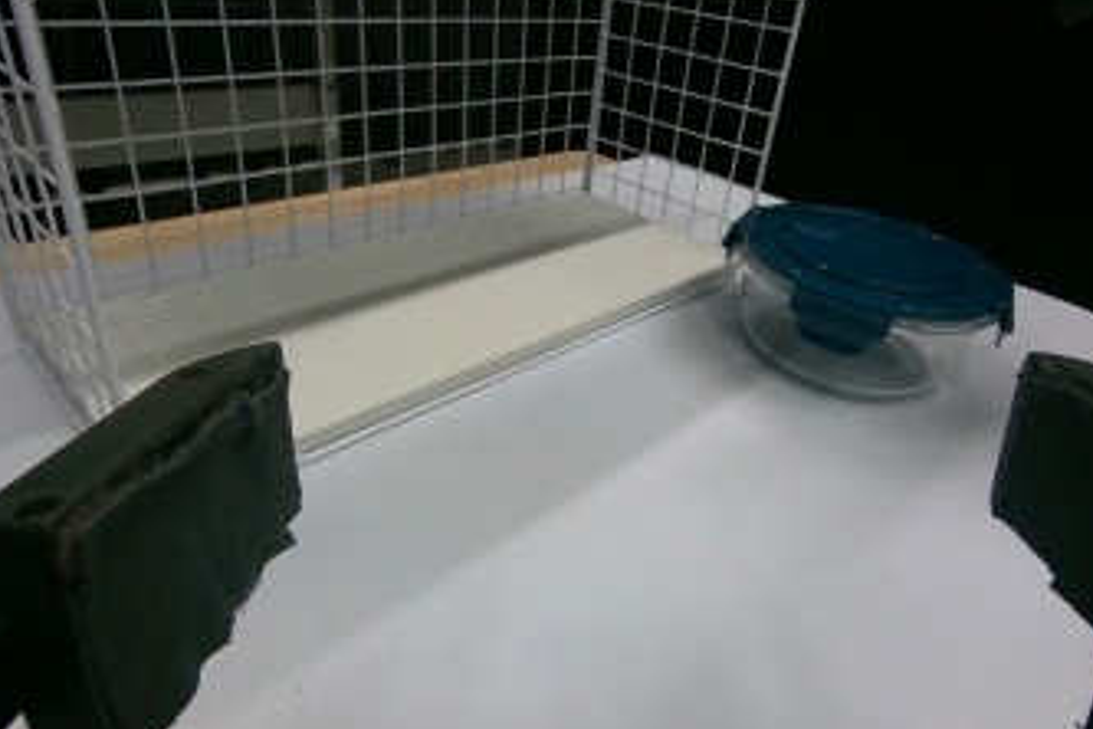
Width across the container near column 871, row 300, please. About 14.7 cm.
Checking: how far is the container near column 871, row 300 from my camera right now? Its depth is about 34.7 cm.
